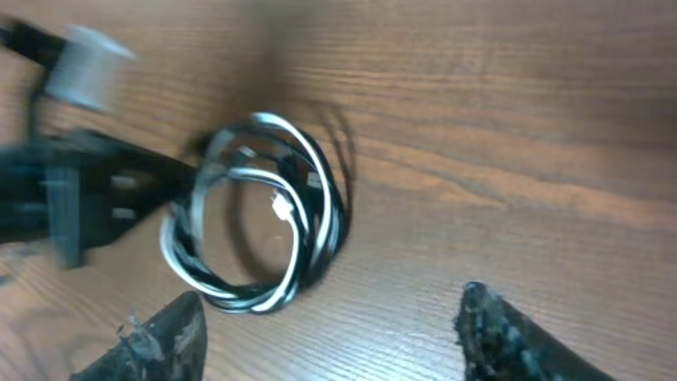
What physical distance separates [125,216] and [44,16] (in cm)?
49.7

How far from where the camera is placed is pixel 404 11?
338mm

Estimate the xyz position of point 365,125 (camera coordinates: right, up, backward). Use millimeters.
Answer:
(20, 50, -333)

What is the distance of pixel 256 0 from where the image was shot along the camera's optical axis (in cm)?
41.0

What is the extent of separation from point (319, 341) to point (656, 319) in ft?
0.66

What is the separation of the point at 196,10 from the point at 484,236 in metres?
0.37

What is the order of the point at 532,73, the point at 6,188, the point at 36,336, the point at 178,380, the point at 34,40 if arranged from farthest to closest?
the point at 36,336, the point at 532,73, the point at 34,40, the point at 6,188, the point at 178,380

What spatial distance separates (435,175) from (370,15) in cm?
14.6

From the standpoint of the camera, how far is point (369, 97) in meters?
0.34

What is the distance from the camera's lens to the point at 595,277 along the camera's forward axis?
250mm

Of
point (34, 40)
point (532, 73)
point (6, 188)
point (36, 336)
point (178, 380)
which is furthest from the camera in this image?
point (36, 336)

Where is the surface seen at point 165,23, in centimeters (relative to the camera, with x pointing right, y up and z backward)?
(-19.0, 18.3, -46.4)

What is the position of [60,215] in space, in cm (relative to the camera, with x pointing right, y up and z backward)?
(-14.8, -1.3, -22.6)

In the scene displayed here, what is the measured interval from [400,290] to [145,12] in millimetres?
422

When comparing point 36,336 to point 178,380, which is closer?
point 178,380

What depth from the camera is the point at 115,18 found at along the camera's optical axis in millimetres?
509

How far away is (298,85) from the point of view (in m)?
0.37

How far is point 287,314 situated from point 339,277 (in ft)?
0.17

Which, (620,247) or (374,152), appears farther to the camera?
(374,152)

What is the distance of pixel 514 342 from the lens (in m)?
0.08

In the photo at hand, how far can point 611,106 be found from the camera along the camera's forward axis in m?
0.26

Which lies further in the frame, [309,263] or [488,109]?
[309,263]

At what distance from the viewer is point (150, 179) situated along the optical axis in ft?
0.93
